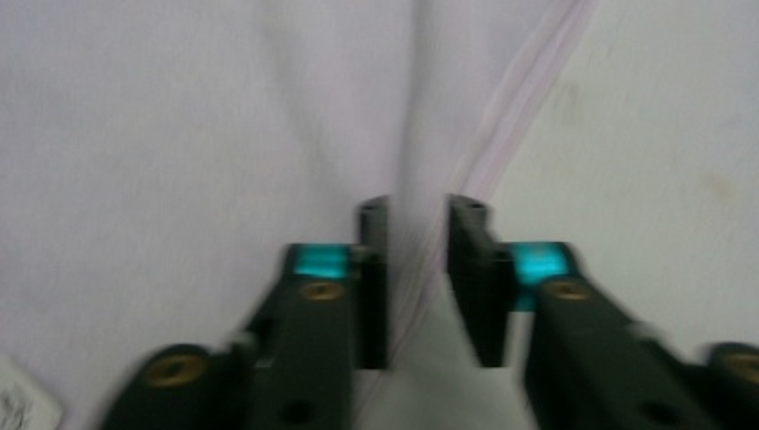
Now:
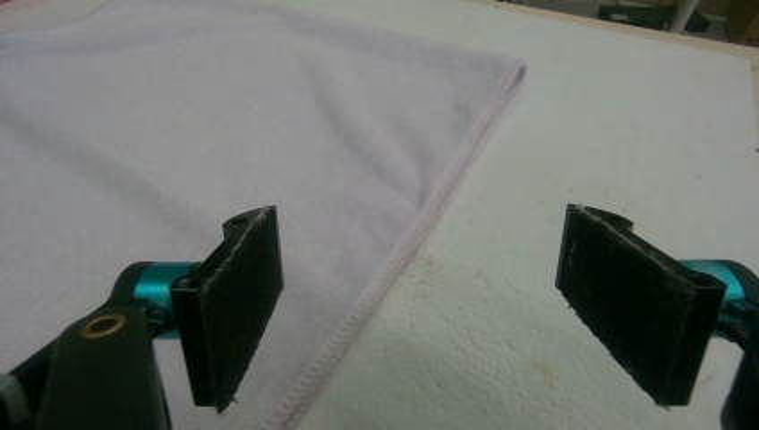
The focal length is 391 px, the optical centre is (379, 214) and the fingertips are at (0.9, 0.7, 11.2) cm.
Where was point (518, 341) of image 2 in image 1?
[685, 158]
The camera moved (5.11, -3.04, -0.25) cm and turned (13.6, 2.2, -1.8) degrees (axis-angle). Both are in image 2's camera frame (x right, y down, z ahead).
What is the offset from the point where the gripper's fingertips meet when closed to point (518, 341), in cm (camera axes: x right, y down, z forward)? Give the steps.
Match in image 1: (685, 158)
Lens distortion: small
Corrected for the turn = (685, 158) rotated by (-13.6, -2.2, 1.8) degrees = (661, 261)
Disparity in x = 661 - 518 = 143 px
Pixels from centre = 661 - 379 = 282 px
Depth = (focal length · move right - pixels from centre · move ahead) / disparity = (391 · 5.11 - 282 · (-0.25)) / 143 = (1998.01 - (-70.5)) / 143 = 2068.51 / 143 = 14.5 cm
Right of the camera = (x - centre x) · depth / focal length = (518 - 379) · 14.5 / 391 = 5.2 cm
Down from the camera = (y - centre y) · depth / focal length = (341 - 214) · 14.5 / 391 = 4.7 cm
Offset = (right, down, depth) - fingertips = (5.2, 4.7, 14.5) - (0.9, 0.7, 11.2) = (4.3, 4.0, 3.3) cm
If I closed now, would that point be between the fingertips? no
